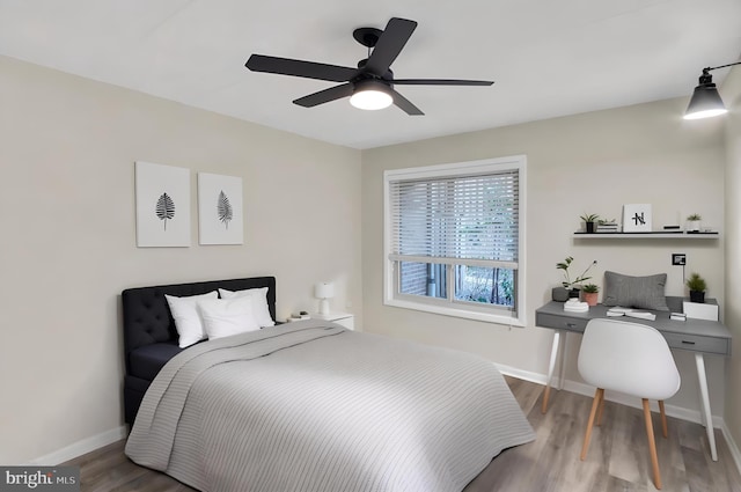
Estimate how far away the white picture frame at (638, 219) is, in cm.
314.8
